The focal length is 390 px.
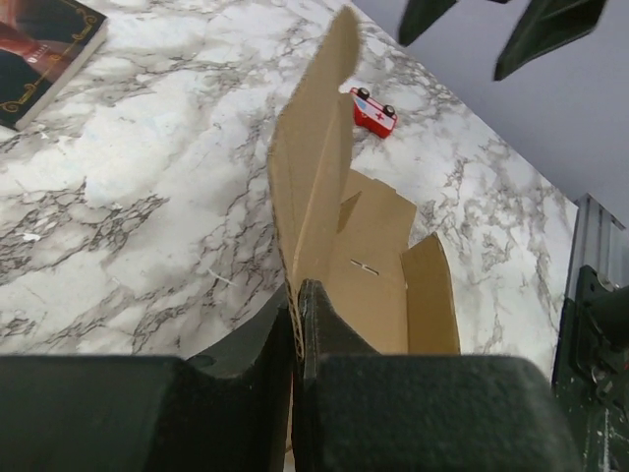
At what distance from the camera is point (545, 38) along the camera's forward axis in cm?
23.6

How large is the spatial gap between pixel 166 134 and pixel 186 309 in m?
0.16

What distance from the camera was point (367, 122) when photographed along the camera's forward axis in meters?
0.47

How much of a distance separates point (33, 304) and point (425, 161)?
43.9 cm

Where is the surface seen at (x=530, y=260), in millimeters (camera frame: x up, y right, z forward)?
(-24, 274, 495)

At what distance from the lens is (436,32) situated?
66.2cm

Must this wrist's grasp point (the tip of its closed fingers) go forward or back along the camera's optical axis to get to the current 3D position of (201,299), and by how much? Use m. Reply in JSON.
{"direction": "forward", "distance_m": 0.119}

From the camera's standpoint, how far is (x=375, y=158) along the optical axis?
455 millimetres

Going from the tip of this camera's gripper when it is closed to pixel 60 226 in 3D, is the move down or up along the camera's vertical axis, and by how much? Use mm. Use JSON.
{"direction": "up", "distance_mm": 28}

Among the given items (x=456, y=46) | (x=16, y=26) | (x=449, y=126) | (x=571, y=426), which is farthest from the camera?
(x=456, y=46)

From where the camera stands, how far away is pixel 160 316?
0.25 metres

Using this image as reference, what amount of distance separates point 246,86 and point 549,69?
1.645 ft

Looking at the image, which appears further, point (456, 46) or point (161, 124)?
point (456, 46)

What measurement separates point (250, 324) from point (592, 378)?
0.46 metres

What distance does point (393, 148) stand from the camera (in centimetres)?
48.4

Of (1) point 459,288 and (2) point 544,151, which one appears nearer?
(1) point 459,288

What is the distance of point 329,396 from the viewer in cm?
3.2

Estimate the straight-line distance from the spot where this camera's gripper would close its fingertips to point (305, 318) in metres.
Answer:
0.04

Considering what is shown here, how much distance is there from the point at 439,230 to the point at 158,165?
301 mm

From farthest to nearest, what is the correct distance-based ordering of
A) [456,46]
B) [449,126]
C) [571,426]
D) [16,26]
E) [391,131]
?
[456,46] → [449,126] → [391,131] → [571,426] → [16,26]

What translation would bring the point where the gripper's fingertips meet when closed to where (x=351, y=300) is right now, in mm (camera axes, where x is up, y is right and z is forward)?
(-31, 35, 172)

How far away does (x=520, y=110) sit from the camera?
2.178 feet

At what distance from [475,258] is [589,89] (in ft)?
1.28

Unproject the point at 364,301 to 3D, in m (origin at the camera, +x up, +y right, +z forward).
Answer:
(-0.051, 0.039, 0.327)

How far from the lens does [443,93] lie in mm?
647

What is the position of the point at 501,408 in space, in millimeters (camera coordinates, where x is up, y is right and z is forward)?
(-14, 15, 31)

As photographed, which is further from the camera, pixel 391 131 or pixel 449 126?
pixel 449 126
